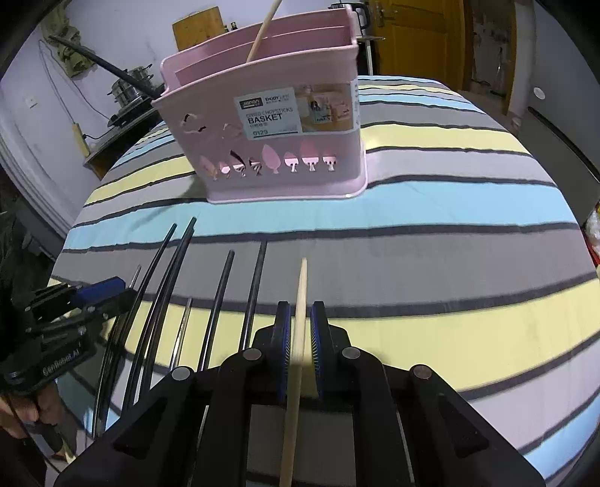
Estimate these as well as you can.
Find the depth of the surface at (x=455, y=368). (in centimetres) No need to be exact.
Roughly 9 centimetres from the viewpoint.
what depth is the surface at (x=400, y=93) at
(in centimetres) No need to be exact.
26 centimetres from the camera.
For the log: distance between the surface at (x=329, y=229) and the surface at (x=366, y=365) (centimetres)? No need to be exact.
It's about 10 centimetres.
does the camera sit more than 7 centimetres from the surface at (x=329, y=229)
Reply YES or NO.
YES
